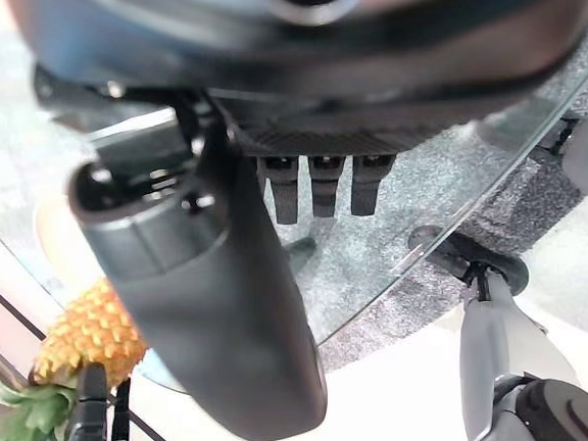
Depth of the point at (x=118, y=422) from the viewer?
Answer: 26.1 cm
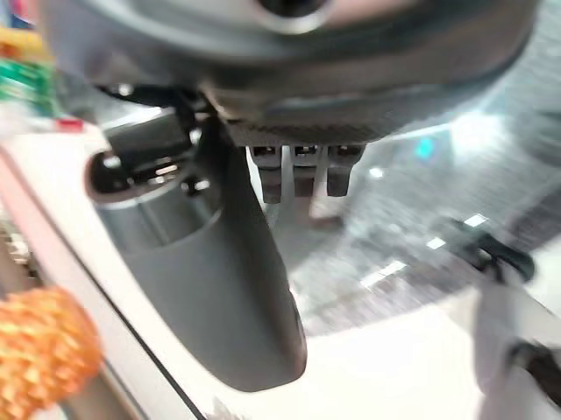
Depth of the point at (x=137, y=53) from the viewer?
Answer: 4.1 cm
